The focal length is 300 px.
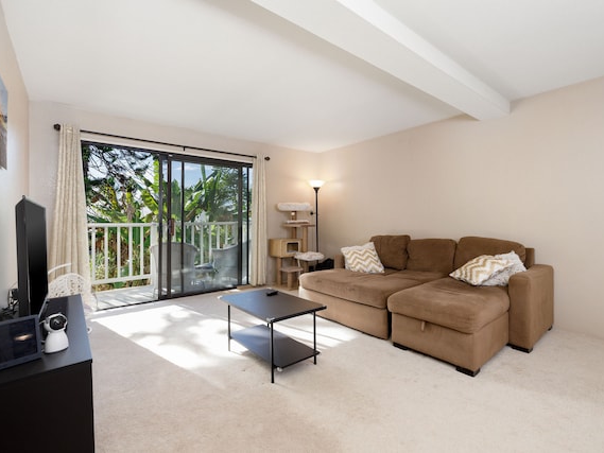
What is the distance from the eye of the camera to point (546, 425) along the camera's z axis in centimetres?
152

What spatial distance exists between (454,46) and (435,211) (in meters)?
2.04

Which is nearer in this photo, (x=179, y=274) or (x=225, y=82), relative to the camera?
(x=225, y=82)

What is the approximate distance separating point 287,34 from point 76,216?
297 centimetres

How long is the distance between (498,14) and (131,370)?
3.39 metres

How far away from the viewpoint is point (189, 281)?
4.31m

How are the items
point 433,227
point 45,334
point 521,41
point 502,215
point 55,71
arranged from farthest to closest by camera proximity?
point 433,227, point 502,215, point 55,71, point 521,41, point 45,334

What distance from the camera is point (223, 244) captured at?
473cm

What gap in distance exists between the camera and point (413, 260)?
364 centimetres

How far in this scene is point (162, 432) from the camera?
1560 mm

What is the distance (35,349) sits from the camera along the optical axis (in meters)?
1.15

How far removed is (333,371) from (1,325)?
5.80 ft

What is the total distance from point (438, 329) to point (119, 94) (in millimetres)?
3629

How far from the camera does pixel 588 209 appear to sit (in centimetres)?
261

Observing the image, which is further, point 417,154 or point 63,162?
point 417,154

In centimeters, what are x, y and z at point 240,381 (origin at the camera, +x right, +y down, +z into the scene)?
(-40, 103, 201)

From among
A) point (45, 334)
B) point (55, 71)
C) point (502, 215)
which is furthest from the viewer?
point (502, 215)

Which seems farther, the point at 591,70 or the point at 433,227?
the point at 433,227

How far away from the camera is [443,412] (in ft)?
5.42

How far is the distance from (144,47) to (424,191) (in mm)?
3290

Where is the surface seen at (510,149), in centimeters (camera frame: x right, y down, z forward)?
(219, -82, 308)

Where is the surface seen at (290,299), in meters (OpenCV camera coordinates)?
(-0.09, 0.60, 2.47)

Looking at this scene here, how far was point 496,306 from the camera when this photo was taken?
7.32 feet
